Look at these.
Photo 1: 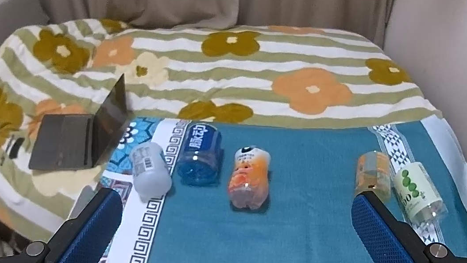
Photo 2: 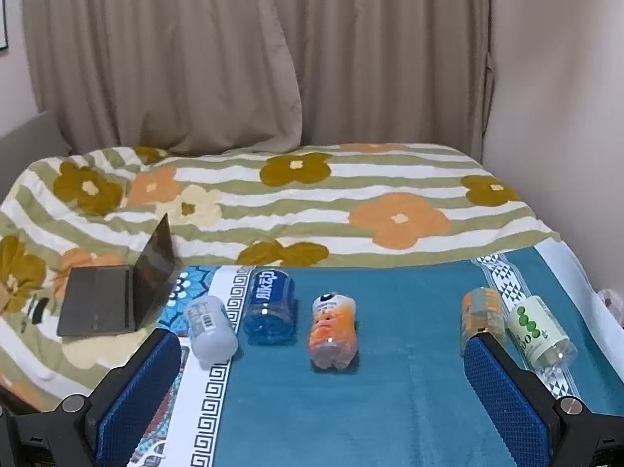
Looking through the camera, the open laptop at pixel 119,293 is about 75.9 cm away.
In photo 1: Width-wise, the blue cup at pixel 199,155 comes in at 6.6 cm.
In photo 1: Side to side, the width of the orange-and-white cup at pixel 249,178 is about 5.4 cm.
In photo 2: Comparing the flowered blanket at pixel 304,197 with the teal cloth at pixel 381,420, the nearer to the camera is the teal cloth.
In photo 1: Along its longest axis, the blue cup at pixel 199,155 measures 10.2 cm.
